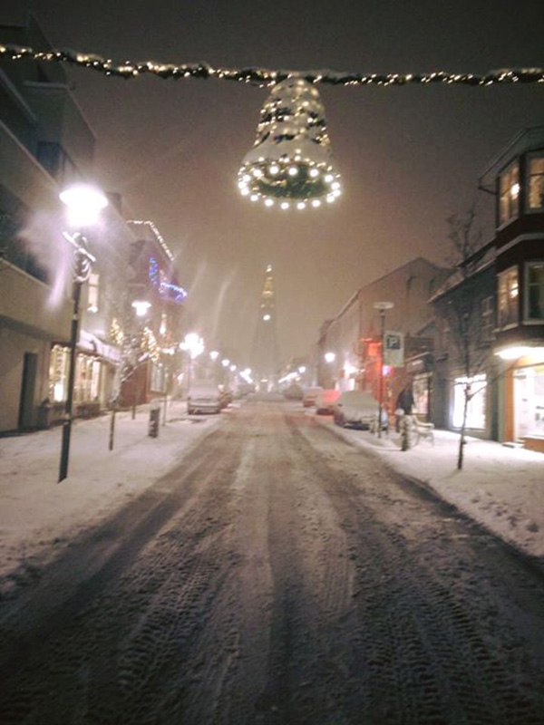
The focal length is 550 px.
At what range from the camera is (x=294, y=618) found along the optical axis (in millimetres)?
4266

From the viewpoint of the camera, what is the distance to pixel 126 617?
13.8 feet

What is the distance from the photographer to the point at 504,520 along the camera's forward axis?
24.9ft

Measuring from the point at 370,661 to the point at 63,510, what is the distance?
17.0 feet

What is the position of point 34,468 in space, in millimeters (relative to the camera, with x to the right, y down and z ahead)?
(-4677, 2083, 10852)

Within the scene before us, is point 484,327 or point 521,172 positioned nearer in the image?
point 521,172

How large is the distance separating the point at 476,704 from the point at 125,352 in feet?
60.8

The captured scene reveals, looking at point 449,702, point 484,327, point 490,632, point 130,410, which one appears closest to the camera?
point 449,702

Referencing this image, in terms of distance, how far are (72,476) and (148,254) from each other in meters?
30.3

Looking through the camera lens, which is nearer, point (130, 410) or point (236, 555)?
point (236, 555)

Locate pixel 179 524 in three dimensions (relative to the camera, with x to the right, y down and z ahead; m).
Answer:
(-1.22, 2.12, 7.20)

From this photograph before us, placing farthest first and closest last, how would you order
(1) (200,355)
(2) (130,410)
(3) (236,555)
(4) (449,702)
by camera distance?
(1) (200,355) > (2) (130,410) > (3) (236,555) > (4) (449,702)

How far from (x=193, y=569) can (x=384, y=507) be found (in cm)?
404

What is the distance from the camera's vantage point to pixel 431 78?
4.21m

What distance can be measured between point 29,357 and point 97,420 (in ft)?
17.6

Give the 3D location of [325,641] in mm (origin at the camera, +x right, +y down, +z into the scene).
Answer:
(379, 1960, 3867)

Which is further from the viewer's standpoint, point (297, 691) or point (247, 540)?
point (247, 540)

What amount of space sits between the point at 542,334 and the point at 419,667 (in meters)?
15.3

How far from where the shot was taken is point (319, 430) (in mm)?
23188

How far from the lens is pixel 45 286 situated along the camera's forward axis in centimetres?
1864

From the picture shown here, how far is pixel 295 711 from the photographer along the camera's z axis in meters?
2.99

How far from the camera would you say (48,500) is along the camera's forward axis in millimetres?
7996

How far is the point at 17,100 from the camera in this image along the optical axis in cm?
1866
